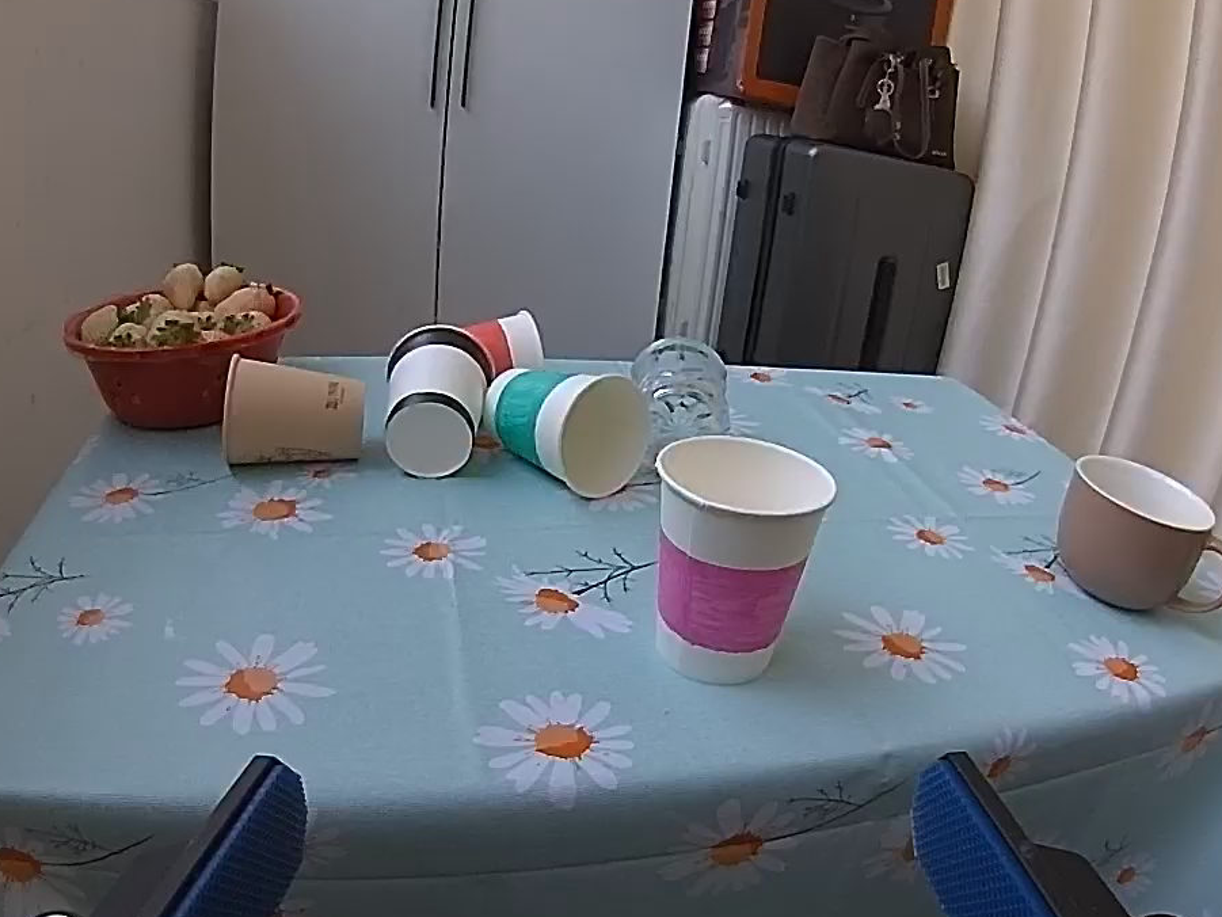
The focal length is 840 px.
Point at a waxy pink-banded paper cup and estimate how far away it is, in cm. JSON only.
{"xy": [764, 518], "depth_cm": 30.8}
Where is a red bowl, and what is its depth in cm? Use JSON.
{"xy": [153, 389], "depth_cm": 49.3}
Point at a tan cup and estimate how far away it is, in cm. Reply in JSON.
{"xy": [1134, 531], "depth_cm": 41.2}
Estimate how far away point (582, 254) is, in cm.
176.0
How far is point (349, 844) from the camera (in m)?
0.278
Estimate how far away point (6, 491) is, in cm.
79.5
